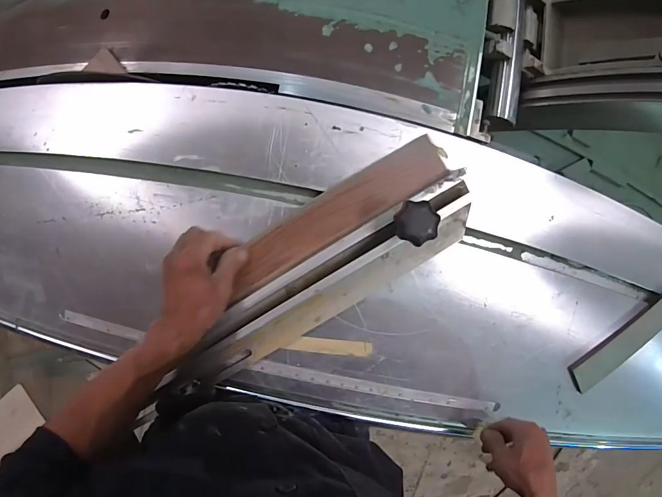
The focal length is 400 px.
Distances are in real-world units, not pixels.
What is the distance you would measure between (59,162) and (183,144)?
0.681 feet

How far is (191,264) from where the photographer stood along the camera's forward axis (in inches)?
16.21

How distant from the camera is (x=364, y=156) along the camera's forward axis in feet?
1.577

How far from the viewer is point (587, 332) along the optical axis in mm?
509

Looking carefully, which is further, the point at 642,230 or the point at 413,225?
the point at 642,230

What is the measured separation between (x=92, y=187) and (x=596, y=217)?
72.1 centimetres

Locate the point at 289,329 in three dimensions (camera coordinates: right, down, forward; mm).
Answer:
(-53, 102, 495)

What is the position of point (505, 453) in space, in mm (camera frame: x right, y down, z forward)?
(220, 246, 410)

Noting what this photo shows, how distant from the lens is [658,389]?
0.507 metres

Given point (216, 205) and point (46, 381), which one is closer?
point (216, 205)

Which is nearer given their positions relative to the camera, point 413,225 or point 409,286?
point 413,225

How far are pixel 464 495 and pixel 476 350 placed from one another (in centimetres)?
148.2

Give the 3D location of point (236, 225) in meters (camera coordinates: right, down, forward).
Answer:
(-0.116, -0.029, 0.481)

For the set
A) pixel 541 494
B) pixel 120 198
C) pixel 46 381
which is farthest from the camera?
pixel 46 381

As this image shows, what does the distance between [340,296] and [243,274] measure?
0.122m

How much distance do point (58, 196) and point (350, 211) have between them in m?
0.417

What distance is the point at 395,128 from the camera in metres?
0.480

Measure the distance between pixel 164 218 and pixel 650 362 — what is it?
78.9 cm

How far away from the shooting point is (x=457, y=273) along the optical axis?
1.624 feet

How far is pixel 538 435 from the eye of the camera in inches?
15.97

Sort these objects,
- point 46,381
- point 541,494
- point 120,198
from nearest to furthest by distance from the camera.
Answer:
point 541,494, point 120,198, point 46,381

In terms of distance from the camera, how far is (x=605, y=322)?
513mm

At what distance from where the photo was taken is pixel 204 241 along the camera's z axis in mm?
432
